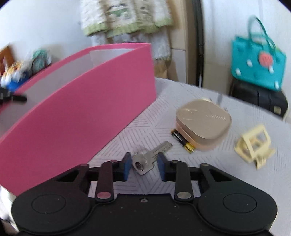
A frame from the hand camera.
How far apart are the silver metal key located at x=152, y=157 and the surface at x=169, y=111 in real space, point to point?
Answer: 3.9 inches
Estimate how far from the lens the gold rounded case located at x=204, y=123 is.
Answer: 6.4 inches
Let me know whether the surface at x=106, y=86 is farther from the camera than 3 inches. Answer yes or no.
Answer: yes
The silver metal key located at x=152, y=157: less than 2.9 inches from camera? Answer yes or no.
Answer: no
